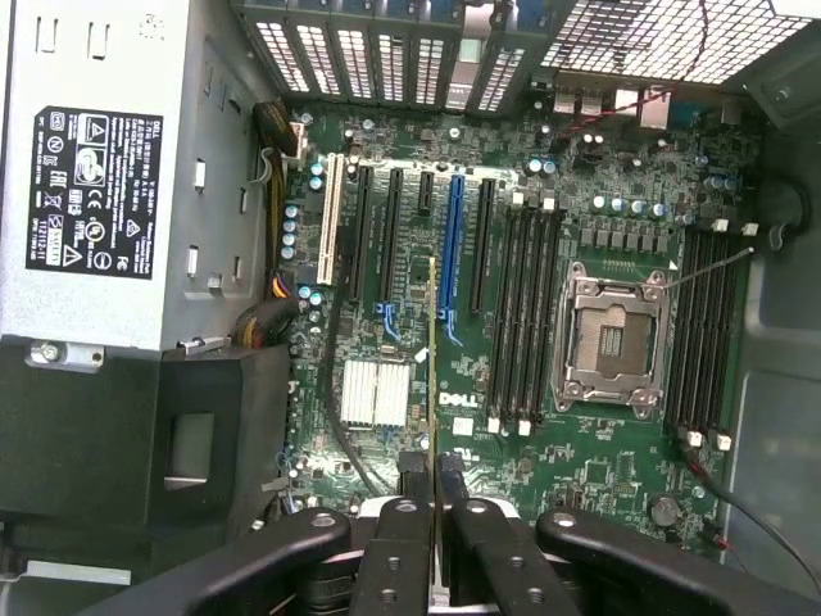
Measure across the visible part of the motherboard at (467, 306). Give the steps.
Physical span ≈ 30.7 cm
Edges: (296, 288), (736, 335)
Apparent span = √((736 - 296)² + (335 - 288)²) = 443 px
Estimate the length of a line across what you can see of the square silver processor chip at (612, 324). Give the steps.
Physical span ≈ 8.3 cm
Edges: (606, 401), (616, 281)
Apparent span = √((616 - 606)² + (401 - 281)²) = 120 px
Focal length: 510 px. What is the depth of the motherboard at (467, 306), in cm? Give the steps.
Depth = focal length · physical span / apparent span = 510 · 30.7 / 443 = 35.3 cm
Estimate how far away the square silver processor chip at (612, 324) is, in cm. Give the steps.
Depth = focal length · physical span / apparent span = 510 · 8.3 / 120 = 35.3 cm
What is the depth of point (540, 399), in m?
0.345
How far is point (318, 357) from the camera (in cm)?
34.9
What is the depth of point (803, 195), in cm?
31.1
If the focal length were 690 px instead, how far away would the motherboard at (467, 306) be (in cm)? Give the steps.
Depth = focal length · physical span / apparent span = 690 · 30.7 / 443 = 47.8 cm
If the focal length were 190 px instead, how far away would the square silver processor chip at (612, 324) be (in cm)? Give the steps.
Depth = focal length · physical span / apparent span = 190 · 8.3 / 120 = 13.1 cm
